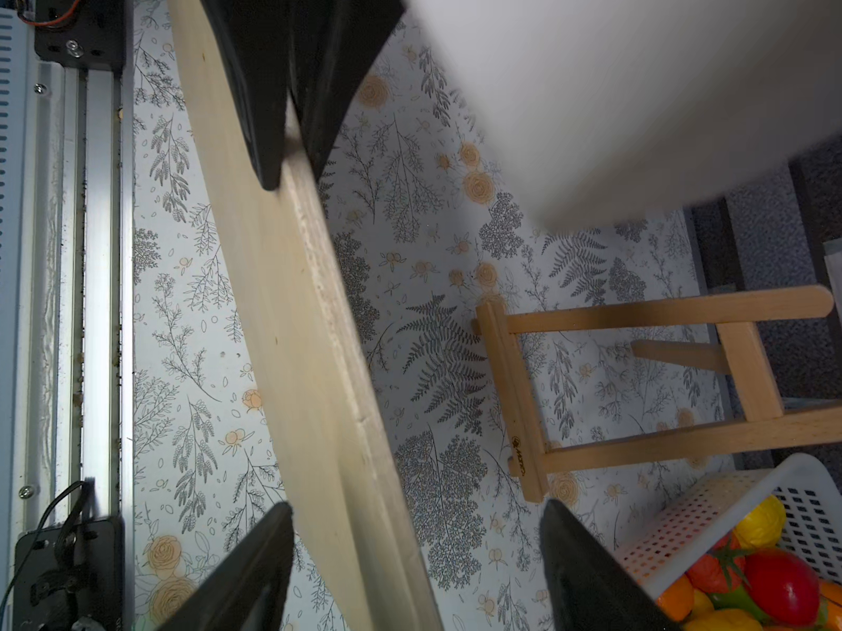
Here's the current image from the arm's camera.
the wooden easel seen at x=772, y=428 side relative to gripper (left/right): Right.
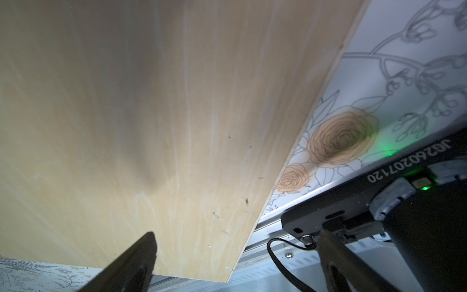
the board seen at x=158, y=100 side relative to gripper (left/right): Left.
